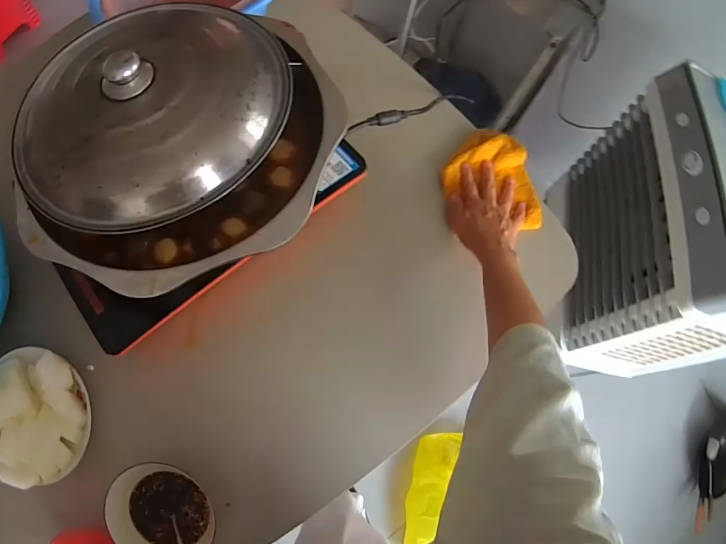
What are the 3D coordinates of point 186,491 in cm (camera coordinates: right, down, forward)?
(-19.7, 25.4, 45.7)

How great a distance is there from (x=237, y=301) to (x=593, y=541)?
0.484m

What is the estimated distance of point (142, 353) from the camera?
52.9 centimetres

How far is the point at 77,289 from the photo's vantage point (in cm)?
45.6

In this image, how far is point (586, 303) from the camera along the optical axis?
0.881m

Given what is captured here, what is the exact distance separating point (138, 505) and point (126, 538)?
0.149ft

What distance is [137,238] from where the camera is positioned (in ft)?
1.439

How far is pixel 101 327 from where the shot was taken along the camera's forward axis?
455mm

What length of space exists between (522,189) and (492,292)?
0.750ft

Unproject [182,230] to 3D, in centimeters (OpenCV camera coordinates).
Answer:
(-18.7, -4.5, 45.1)

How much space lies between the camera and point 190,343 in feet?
1.786

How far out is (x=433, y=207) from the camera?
63.7 cm

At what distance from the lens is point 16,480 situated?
1.280 feet

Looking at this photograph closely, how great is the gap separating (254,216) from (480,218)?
0.285 m

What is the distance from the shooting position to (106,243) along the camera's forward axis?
17.07 inches

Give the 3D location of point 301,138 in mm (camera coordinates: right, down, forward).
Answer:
(-66, -152, 501)

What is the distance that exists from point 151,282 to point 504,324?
0.358 m
